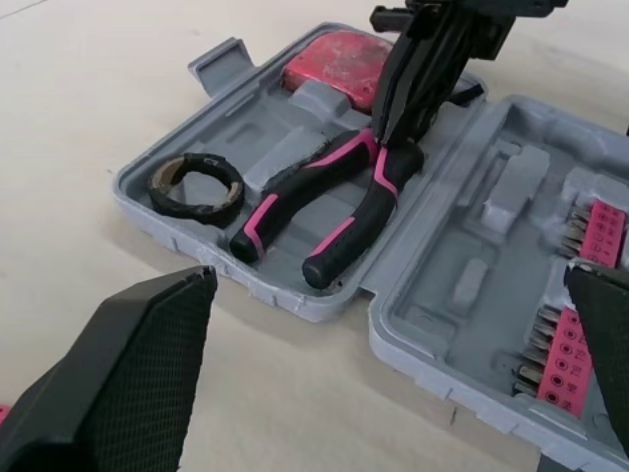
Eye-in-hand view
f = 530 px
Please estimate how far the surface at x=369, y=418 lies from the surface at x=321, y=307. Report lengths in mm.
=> 45 millimeters
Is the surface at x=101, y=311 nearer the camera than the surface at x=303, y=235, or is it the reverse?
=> The surface at x=101, y=311
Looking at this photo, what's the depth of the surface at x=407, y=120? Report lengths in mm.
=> 250 millimeters
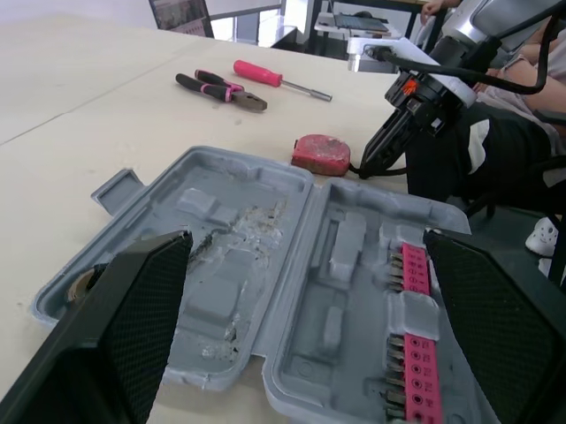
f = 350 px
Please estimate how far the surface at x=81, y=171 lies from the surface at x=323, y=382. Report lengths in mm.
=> 276 millimeters
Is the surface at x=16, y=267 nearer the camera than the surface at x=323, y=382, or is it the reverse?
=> The surface at x=323, y=382
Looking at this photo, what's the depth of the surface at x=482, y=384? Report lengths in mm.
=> 75 millimeters
